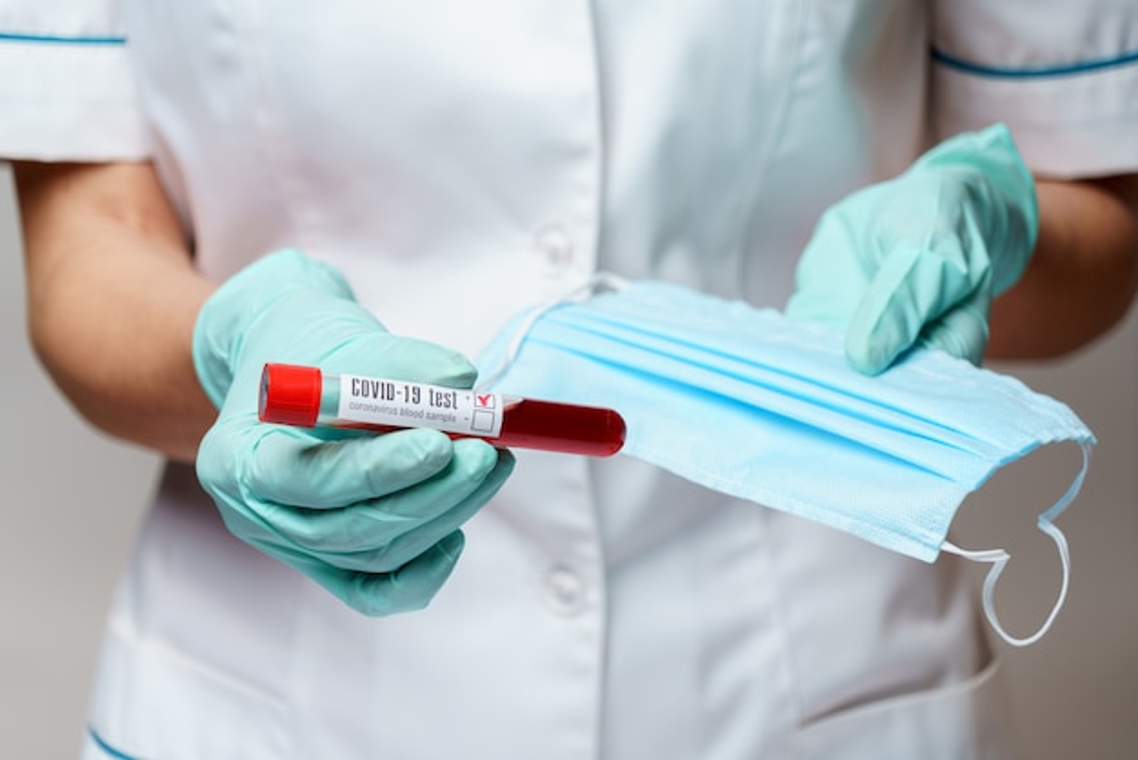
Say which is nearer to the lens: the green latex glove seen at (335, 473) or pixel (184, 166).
green latex glove seen at (335, 473)

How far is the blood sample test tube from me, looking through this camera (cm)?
64.8

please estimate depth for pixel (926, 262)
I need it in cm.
77.1

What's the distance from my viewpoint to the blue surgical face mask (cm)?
72.5

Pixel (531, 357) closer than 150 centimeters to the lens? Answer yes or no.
yes

